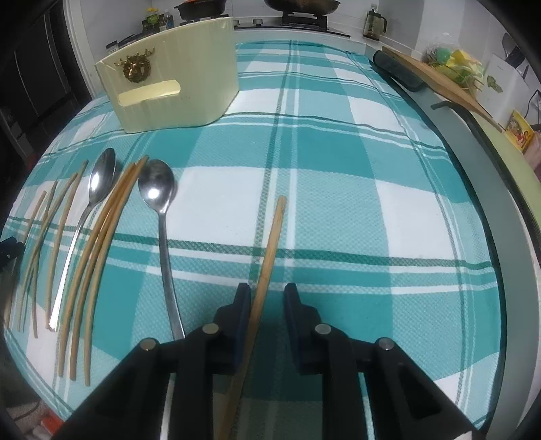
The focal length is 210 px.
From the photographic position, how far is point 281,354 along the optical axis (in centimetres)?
10.7

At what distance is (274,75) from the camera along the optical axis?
285 millimetres

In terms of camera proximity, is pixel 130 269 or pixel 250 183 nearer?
pixel 130 269

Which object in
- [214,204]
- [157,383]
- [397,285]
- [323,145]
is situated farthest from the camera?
[323,145]

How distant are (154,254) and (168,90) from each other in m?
0.172

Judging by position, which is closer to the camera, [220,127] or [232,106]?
[220,127]

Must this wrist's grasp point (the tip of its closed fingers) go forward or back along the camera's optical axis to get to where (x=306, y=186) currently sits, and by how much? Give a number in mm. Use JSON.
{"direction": "forward", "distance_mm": 34}

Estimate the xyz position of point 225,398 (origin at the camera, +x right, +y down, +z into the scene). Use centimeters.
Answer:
(-2.4, 9.7, 9.2)

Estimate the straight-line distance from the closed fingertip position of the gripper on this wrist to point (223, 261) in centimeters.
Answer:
3.6

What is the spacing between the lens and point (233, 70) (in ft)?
0.682

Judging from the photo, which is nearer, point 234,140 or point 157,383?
point 157,383

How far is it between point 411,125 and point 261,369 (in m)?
0.345

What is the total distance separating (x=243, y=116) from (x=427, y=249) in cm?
23.4

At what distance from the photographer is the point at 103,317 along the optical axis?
11.2cm

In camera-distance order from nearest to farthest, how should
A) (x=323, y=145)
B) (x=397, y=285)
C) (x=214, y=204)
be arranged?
(x=397, y=285) < (x=214, y=204) < (x=323, y=145)

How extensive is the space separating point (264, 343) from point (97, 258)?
0.153 m

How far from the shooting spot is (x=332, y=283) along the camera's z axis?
0.414 feet

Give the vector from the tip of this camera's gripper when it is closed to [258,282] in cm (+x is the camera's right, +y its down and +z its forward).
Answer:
(-0.7, -0.6, -0.1)

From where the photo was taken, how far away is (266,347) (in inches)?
4.29

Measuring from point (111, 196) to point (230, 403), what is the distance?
0.203 meters

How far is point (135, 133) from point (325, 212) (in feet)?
0.854

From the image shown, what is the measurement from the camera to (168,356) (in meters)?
0.062

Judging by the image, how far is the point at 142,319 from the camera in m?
0.114

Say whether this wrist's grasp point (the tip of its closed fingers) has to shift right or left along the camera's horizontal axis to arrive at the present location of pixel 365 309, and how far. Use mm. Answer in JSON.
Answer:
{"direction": "right", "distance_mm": 62}

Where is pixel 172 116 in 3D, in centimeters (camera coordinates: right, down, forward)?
(-11.1, -13.7, 19.6)

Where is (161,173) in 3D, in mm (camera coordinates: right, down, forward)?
(-86, -49, 148)

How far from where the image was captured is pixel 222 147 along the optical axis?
0.189 metres
